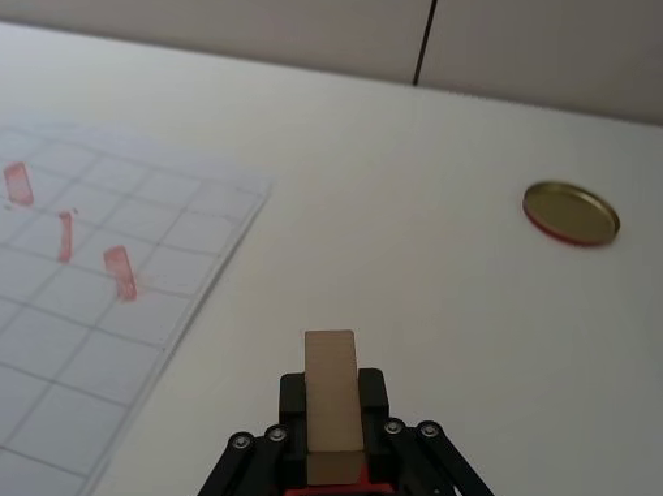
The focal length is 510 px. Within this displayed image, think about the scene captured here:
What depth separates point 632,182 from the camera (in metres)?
0.385

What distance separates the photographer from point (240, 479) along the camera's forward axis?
13.3 centimetres

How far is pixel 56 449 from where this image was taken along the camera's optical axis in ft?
0.684

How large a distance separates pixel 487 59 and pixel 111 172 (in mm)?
314

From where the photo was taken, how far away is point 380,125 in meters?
0.403

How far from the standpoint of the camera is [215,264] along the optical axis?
11.32 inches

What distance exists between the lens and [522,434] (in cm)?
23.9

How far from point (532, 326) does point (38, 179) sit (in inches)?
12.21

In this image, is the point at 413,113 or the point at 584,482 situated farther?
the point at 413,113

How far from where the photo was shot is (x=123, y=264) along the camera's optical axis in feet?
0.916

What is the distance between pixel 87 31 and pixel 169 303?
12.90 inches

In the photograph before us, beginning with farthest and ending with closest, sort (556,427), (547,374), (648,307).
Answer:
(648,307), (547,374), (556,427)

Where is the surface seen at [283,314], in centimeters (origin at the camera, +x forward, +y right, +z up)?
(27.1, -2.6, -3.5)

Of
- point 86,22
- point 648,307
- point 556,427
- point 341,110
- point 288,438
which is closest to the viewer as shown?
point 288,438

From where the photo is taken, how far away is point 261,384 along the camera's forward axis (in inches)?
9.52

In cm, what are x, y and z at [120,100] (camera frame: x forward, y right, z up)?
(38.8, -16.2, 11.3)

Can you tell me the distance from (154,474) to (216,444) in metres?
0.028

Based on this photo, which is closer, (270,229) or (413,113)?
(270,229)

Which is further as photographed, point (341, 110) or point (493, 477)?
point (341, 110)

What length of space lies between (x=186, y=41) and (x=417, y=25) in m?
0.202

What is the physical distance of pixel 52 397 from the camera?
0.734ft

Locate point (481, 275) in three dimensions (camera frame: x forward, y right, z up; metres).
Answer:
(0.306, 0.089, -0.016)

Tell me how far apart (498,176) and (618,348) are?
145mm
